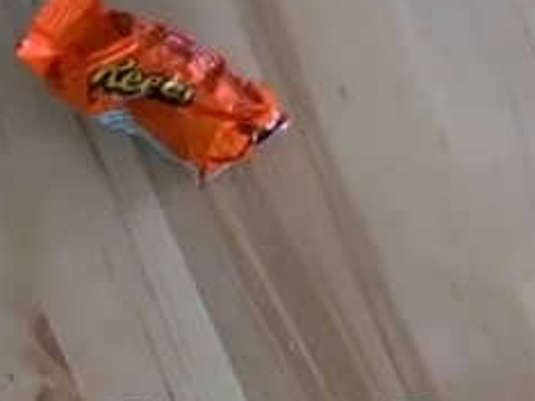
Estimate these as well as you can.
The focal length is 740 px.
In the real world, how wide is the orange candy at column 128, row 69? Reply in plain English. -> About 3 centimetres across.
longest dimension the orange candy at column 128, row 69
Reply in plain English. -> Roughly 7 centimetres.
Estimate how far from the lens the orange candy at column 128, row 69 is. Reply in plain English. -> 20 centimetres or so.
